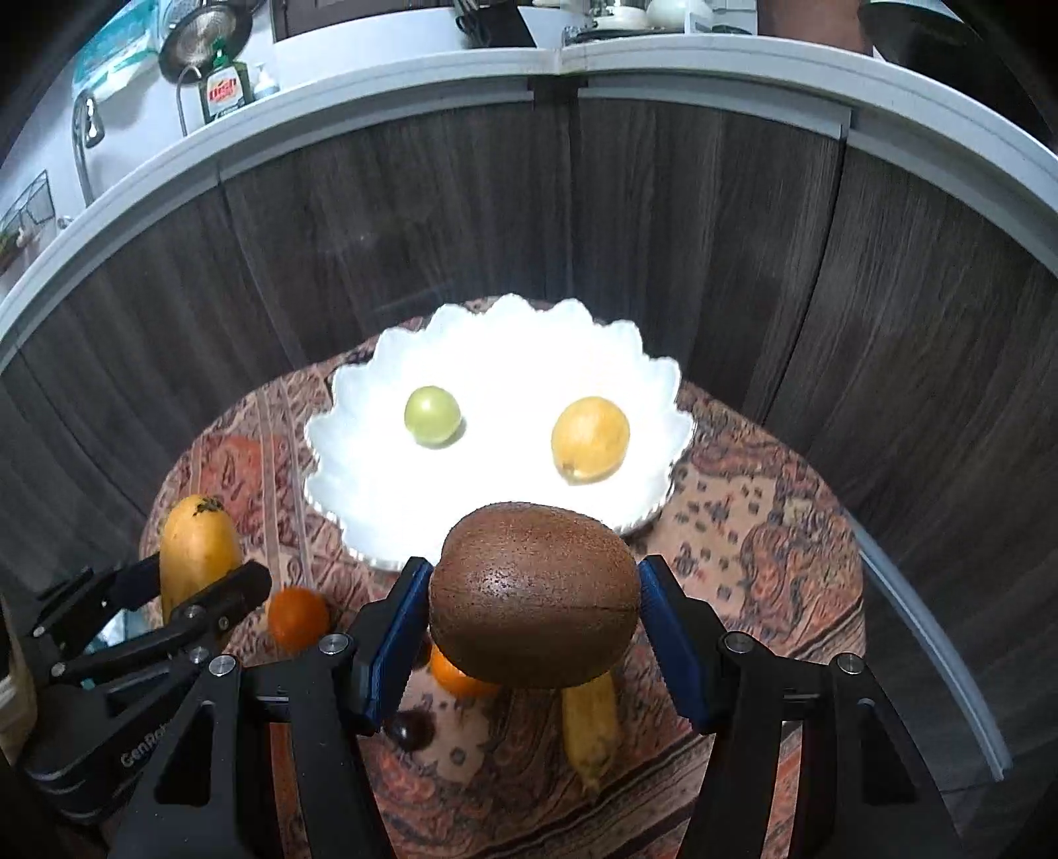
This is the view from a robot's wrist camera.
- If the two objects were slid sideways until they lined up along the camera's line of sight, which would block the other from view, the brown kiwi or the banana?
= the brown kiwi
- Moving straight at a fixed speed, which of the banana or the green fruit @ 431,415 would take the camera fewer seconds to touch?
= the banana
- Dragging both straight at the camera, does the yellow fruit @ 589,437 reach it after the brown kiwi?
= yes
